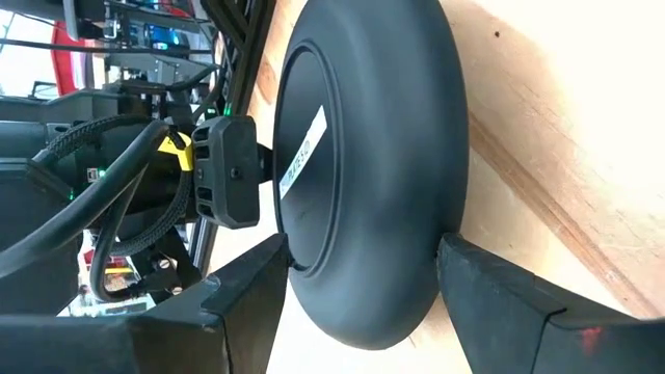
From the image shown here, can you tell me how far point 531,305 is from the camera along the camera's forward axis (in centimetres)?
6.3

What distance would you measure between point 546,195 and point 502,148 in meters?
0.027

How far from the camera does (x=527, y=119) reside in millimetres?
133

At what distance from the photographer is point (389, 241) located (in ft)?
0.367

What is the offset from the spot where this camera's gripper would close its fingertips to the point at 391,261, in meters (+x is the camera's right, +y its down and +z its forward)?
(0.009, 0.005, 0.003)

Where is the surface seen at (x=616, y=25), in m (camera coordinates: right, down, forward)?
(0.090, -0.053, 0.107)

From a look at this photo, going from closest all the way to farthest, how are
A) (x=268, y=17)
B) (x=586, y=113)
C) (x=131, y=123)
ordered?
(x=586, y=113) → (x=131, y=123) → (x=268, y=17)

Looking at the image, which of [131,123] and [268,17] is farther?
[268,17]

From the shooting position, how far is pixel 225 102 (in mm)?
424

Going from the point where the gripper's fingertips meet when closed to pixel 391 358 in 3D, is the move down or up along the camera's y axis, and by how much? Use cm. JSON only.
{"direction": "down", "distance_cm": 8.8}

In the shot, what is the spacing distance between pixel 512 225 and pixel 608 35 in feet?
0.241

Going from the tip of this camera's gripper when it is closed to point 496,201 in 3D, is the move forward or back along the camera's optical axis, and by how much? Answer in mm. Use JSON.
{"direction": "forward", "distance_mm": 36}

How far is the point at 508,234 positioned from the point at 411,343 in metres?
0.095

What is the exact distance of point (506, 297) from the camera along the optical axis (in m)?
0.071

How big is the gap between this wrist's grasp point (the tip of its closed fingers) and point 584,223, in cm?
7.7

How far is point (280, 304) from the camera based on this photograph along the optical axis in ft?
0.302

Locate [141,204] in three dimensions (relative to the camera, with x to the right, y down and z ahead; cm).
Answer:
(-10.8, 0.8, 18.7)

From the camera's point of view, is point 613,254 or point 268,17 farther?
point 268,17

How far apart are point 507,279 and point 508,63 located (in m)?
0.104

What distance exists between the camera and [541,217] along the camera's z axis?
12.9 centimetres

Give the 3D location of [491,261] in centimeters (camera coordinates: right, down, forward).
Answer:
(3.8, 1.7, 8.2)

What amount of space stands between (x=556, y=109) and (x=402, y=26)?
66 millimetres

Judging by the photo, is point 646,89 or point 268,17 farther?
point 268,17

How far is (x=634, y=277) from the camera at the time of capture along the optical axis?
104 millimetres

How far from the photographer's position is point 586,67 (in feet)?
0.378

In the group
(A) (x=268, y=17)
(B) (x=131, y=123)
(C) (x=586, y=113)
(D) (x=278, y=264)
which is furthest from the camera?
(A) (x=268, y=17)

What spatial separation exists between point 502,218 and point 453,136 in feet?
0.196
